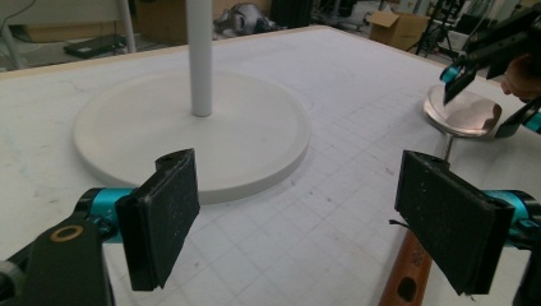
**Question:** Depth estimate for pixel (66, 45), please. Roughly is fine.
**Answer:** approx. 196 centimetres

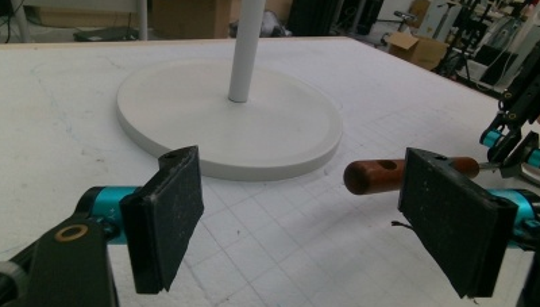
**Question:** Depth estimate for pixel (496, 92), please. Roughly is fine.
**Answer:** approx. 296 centimetres

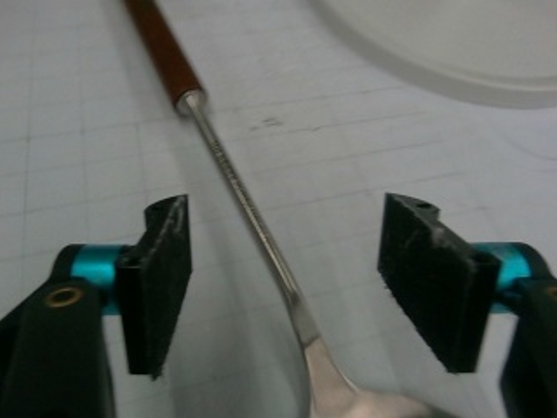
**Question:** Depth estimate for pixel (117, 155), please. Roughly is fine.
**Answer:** approx. 16 centimetres

